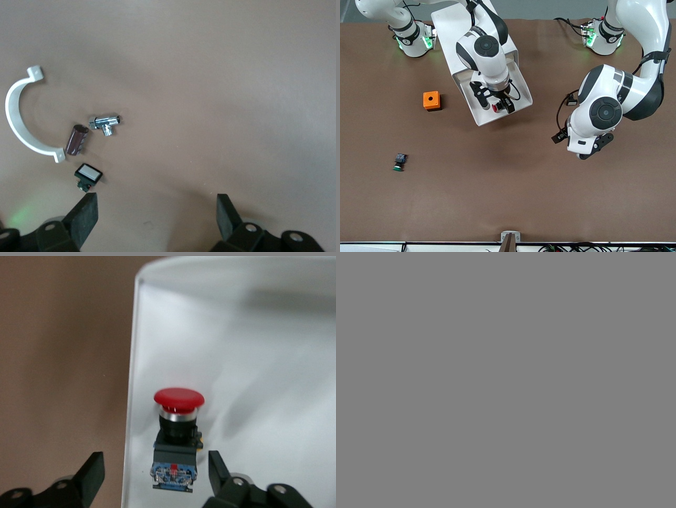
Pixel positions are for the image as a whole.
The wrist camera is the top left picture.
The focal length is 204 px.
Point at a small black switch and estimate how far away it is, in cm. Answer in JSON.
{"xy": [88, 175], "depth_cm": 43.1}
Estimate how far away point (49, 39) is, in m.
0.371
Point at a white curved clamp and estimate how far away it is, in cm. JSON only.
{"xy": [18, 124], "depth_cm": 42.9}
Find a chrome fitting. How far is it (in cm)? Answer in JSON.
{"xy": [106, 124], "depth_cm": 39.3}
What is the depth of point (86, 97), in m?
0.399
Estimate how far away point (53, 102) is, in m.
0.413
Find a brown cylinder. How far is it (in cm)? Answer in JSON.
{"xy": [77, 139], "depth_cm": 40.8}
